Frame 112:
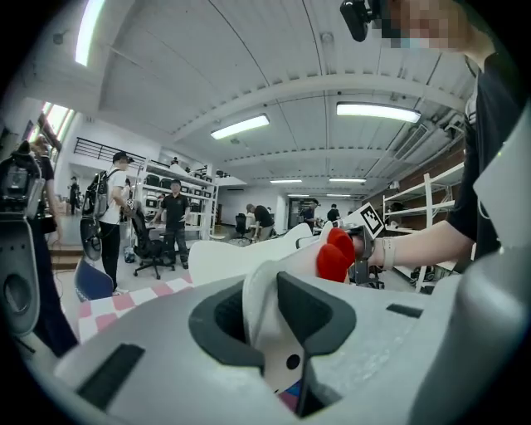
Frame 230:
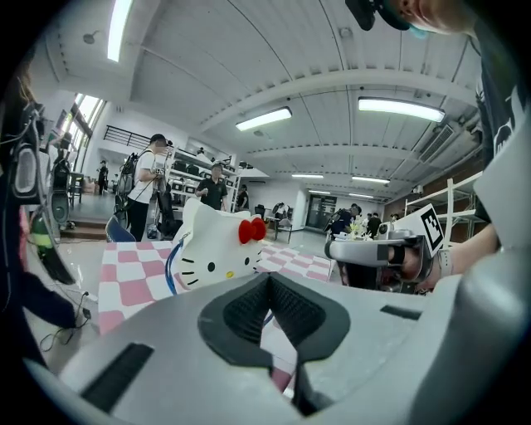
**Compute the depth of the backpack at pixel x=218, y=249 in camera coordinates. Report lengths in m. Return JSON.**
{"estimate_m": 0.26}

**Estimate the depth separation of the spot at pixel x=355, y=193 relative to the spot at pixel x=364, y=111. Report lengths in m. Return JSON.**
{"estimate_m": 3.25}

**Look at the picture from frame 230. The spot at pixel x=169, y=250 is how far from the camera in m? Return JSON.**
{"estimate_m": 0.39}

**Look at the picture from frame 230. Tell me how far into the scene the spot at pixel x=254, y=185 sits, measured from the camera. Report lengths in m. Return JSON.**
{"estimate_m": 5.69}

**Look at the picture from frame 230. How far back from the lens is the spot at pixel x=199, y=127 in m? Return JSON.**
{"estimate_m": 2.80}

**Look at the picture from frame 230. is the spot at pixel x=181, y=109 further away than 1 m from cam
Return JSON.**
{"estimate": true}

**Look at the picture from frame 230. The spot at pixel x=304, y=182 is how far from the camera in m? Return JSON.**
{"estimate_m": 5.09}

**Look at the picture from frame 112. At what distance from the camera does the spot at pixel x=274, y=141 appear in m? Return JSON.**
{"estimate_m": 2.85}

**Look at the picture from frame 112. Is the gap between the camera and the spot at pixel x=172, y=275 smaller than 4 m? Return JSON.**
{"estimate": true}

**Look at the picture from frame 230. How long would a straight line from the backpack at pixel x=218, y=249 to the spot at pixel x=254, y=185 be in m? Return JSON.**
{"estimate_m": 5.61}

